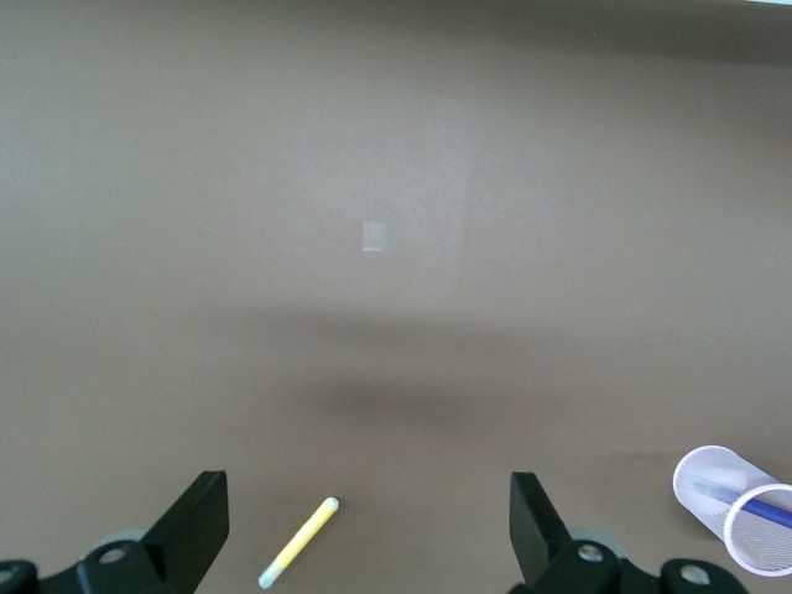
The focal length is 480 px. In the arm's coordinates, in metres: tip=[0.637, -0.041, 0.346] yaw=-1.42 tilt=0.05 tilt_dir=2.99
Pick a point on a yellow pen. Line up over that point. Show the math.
Yellow pen: pixel (328, 507)
Spot straight below the gripper: (395, 315)
Error right in the picture ~ -0.079 m
Error up in the picture ~ -0.211 m
Picture right, in the arm's axes = (cos(yaw), sin(yaw)) = (cos(-1.42), sin(-1.42)) = (0.150, -0.989)
Picture up, in the arm's axes = (-sin(yaw), cos(yaw)) = (0.989, 0.150)
Move = error right * picture right + error up * picture up = -0.079 * (0.150, -0.989) + (-0.211) * (0.989, 0.150) = (-0.221, 0.046) m
Target = tip + move = (0.637, -0.041) + (-0.221, 0.046) = (0.416, 0.005) m
Distance to move = sqrt((-0.221)**2 + 0.046**2) = 0.226 m
Already lined up (within 0.02 m)? 0.226 >= 0.02, so no
